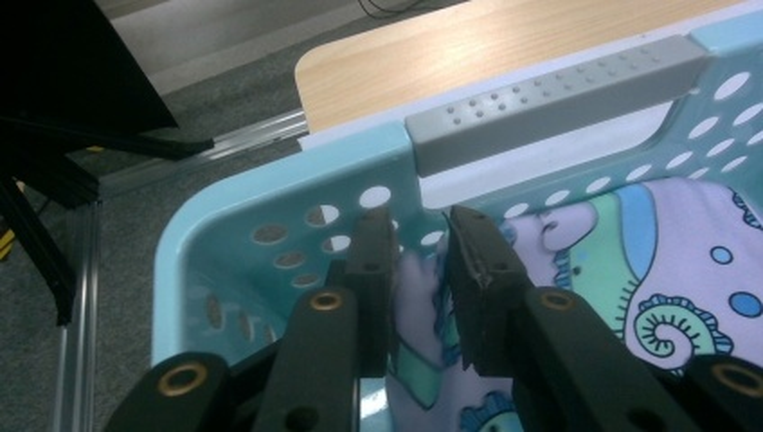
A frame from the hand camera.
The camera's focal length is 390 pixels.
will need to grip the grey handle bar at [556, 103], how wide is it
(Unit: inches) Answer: Approx. 0.7 inches.
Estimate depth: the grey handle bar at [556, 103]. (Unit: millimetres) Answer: Approx. 99 millimetres.
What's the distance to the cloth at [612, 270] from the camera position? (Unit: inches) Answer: Approx. 4.4 inches.
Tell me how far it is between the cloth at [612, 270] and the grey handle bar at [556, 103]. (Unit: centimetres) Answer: Approx. 5.1 centimetres.
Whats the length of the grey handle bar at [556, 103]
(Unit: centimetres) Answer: Approx. 8.1 centimetres.
